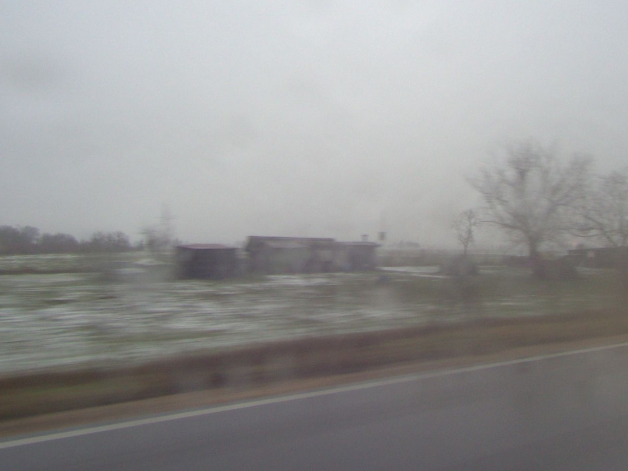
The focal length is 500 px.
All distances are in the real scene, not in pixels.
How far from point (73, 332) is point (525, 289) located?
69.2 ft

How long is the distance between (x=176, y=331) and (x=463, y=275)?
7.56 m

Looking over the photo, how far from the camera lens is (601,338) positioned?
9.04 m

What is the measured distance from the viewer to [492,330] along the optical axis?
10689 millimetres

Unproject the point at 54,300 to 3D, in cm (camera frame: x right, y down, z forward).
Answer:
(-1060, 254, 2087)

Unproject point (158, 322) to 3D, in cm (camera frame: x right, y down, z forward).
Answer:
(-466, 251, 1523)

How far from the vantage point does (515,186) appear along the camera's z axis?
36.1m

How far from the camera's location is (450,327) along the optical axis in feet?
39.0

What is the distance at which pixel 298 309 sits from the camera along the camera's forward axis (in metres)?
18.2

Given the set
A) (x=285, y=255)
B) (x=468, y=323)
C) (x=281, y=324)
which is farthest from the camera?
(x=285, y=255)

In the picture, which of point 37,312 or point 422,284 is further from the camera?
point 422,284

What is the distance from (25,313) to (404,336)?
1368cm

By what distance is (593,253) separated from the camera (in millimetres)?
62074

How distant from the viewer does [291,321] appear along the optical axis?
14862 millimetres

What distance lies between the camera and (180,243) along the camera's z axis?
118ft

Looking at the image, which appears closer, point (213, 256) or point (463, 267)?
point (463, 267)

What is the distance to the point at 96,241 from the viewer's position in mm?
23121

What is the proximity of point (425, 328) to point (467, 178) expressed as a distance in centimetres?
3020

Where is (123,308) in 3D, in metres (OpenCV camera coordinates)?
(-6.96, 2.58, 18.63)

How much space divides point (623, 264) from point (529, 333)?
7.96 m

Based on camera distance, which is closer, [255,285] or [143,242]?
[255,285]

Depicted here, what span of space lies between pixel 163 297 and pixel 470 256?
47.6 ft

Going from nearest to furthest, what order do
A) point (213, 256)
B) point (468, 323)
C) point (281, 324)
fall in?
1. point (468, 323)
2. point (281, 324)
3. point (213, 256)
